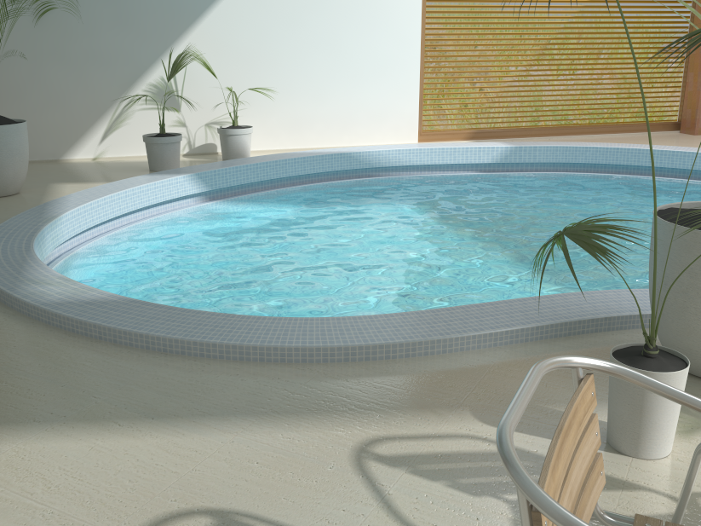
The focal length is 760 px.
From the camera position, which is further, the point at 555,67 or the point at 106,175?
the point at 555,67

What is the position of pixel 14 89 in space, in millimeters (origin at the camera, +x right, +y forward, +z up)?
(-3718, 8197, 1920)

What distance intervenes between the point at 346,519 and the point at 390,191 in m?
6.18

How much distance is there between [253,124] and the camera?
29.9 ft

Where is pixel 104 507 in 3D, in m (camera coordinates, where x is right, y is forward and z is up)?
(-0.74, 2.26, -0.74)

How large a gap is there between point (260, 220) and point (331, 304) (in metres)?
2.37

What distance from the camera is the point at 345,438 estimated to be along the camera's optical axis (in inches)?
105

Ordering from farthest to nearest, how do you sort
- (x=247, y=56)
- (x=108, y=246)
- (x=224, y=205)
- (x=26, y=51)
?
1. (x=247, y=56)
2. (x=26, y=51)
3. (x=224, y=205)
4. (x=108, y=246)

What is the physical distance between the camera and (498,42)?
54.0 feet

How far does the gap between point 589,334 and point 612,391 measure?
42.0 inches

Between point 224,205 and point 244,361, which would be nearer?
point 244,361

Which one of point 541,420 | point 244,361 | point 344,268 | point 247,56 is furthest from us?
point 247,56

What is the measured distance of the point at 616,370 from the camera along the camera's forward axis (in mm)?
1604

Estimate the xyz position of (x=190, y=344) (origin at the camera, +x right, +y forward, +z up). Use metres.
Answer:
(-0.71, 3.32, -0.36)

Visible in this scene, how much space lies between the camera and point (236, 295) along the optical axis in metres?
4.91

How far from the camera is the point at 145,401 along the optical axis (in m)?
2.92

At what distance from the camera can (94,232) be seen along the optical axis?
6.34 meters

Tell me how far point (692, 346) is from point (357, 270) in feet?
8.92

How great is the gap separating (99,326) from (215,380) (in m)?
0.75

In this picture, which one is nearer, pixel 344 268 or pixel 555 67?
pixel 344 268

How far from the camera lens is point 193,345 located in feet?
10.9

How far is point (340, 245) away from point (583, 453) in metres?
4.61

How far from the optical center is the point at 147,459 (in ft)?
8.29
